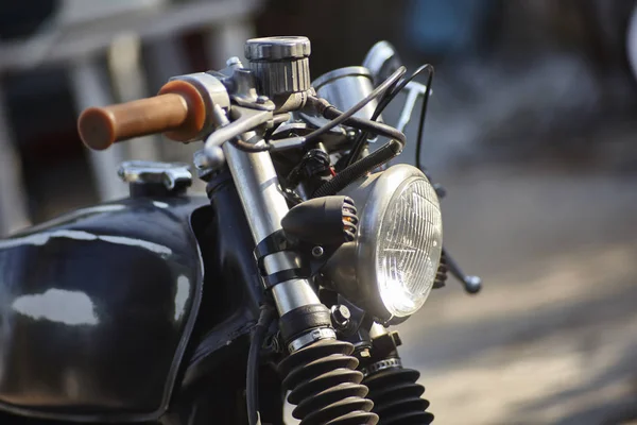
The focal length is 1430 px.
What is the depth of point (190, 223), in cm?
172.5
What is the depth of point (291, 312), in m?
1.503
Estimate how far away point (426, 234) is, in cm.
159.4
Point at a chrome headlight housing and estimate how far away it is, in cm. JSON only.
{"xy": [391, 244], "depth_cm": 153.3}
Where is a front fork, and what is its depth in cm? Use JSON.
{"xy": [299, 309], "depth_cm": 150.1}
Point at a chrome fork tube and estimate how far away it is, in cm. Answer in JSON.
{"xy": [268, 220], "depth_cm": 152.5}
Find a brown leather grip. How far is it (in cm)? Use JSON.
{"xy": [145, 117], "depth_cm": 145.2}
